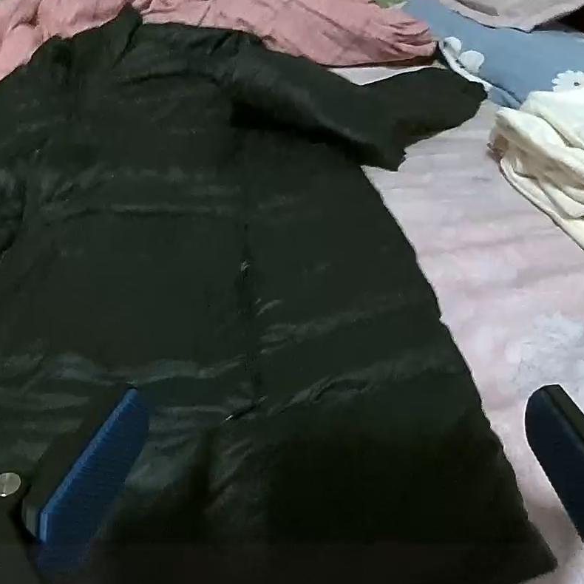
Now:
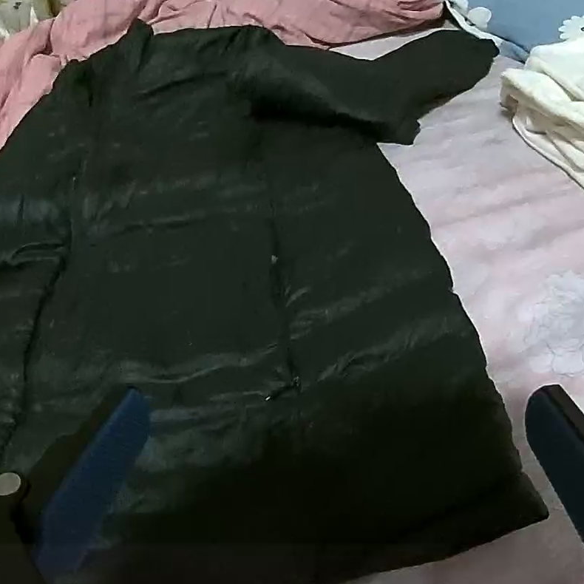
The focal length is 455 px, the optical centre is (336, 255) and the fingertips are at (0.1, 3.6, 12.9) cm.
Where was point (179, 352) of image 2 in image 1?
[128, 353]
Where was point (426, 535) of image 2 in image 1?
out of view
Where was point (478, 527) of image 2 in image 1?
[470, 582]
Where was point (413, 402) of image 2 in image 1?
[400, 438]
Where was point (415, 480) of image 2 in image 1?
[403, 528]
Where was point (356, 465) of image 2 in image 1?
[333, 505]
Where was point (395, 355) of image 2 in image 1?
[377, 384]
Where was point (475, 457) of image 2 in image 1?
[470, 507]
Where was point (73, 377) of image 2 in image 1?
[3, 363]
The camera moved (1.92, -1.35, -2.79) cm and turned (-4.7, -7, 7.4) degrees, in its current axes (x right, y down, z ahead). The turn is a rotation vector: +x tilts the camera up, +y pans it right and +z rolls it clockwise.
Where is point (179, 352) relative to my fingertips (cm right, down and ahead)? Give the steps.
Match in image 1: (128, 353)
Lens distortion: too large to triangulate
Depth by eye: about 24.5 cm
Right of the camera: about -9.0 cm
Down from the camera: about 5.6 cm
From the fingertips = (right, down, depth) - fingertips = (-9.0, 5.6, 24.5) - (0.1, 3.6, 12.9) = (-9.1, 2.0, 11.6) cm
Would closing now pinch that exact spot? no
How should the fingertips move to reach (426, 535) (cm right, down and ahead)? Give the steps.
Match in image 1: out of view, so can't triangulate
Depth by eye: about 14.9 cm
Right of the camera: about 3.4 cm
Down from the camera: about 10.8 cm
From the fingertips = (right, down, depth) - fingertips = (3.4, 10.8, 14.9) - (0.1, 3.6, 12.9) = (3.3, 7.2, 2.0) cm
Would closing now pinch that exact spot? no
